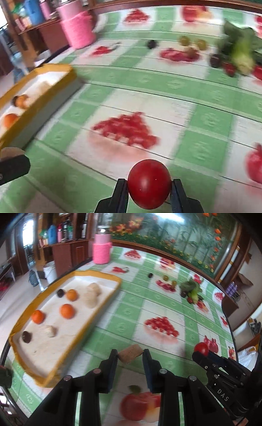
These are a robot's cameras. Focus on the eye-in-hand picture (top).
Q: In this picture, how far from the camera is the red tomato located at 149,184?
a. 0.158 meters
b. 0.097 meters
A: b. 0.097 meters
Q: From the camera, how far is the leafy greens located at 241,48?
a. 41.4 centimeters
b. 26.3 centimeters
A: b. 26.3 centimeters
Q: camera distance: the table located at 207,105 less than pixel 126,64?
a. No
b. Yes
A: b. Yes
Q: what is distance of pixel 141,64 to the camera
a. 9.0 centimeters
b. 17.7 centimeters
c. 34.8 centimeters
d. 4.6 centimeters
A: c. 34.8 centimeters
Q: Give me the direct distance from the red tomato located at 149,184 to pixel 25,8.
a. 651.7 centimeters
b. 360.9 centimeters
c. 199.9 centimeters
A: c. 199.9 centimeters
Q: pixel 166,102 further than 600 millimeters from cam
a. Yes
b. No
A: b. No
